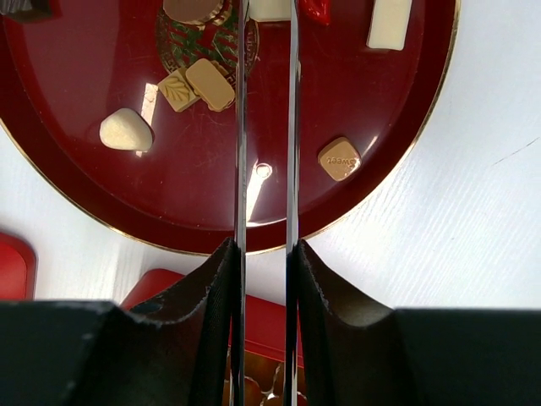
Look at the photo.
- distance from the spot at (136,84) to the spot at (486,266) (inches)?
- They're about 12.0 inches apart.
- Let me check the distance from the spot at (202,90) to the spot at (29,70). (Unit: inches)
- Best guess: 5.1 inches.
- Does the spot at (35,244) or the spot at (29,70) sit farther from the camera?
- The spot at (35,244), it's more distant.
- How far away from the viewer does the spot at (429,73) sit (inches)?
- The depth is 8.0 inches.
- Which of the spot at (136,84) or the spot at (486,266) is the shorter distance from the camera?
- The spot at (136,84), by the look of it.
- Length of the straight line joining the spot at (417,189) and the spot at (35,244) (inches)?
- The distance is about 12.7 inches.
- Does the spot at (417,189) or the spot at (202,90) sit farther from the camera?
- the spot at (417,189)
